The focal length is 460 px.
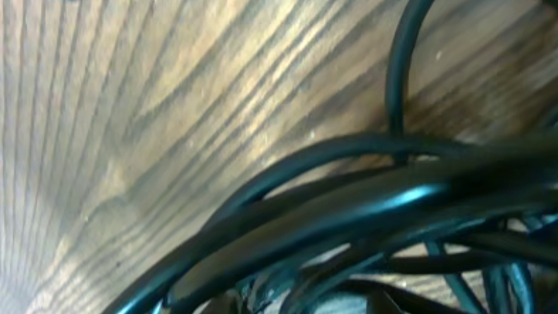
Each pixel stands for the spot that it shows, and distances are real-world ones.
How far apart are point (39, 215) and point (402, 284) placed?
0.652ft

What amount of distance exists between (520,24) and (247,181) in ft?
0.27

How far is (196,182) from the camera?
16.3 centimetres

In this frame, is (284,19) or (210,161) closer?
(284,19)

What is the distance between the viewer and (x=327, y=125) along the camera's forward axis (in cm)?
11.9

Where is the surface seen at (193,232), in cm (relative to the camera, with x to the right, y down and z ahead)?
(-3.2, 2.9, 18.2)

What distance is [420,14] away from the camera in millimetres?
89

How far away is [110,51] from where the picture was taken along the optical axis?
146 millimetres

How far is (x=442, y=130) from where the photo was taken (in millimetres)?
103

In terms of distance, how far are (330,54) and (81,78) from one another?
0.10 meters

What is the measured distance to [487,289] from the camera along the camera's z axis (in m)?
0.11

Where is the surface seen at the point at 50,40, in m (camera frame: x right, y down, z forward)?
(-0.077, -0.039, 0.159)

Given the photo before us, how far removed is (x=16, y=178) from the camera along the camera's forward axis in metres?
0.24

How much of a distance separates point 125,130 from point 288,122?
0.07 m

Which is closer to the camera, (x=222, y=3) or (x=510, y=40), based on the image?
(x=510, y=40)

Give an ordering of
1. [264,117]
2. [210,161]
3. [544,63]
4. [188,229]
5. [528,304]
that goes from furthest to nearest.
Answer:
[188,229] → [210,161] → [264,117] → [528,304] → [544,63]

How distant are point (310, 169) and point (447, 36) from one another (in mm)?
50

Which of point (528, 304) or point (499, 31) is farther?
point (528, 304)

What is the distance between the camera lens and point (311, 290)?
0.11m

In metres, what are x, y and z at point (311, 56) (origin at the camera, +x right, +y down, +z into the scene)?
(0.008, -0.024, 0.109)

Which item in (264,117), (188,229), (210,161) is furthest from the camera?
(188,229)

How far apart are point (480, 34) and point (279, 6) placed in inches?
1.79

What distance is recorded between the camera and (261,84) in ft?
0.40
